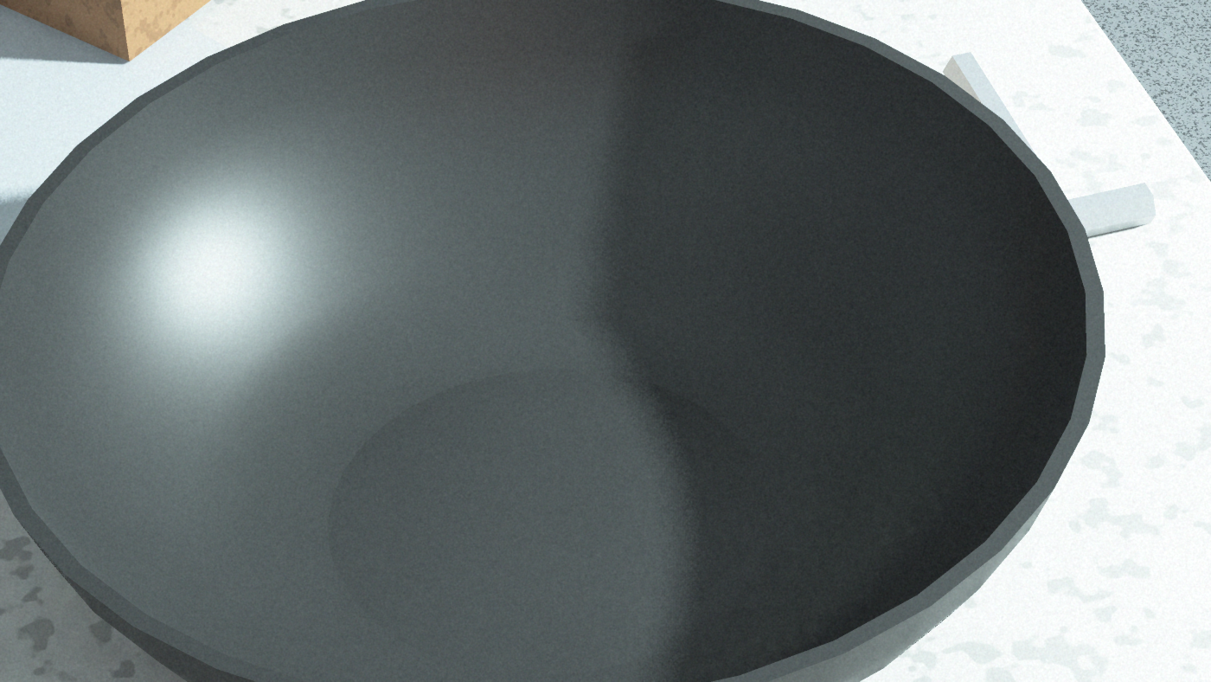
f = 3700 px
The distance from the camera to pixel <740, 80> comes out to 26.3 in.
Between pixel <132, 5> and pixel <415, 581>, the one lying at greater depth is pixel <132, 5>.
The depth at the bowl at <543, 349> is 26.2 in.
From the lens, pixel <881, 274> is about 25.7 in away.
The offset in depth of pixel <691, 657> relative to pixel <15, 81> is -5.2 in.
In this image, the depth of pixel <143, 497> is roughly 24.5 in.
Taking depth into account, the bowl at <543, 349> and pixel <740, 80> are 2.4 in apart.
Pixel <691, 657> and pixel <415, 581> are 2.0 in apart.
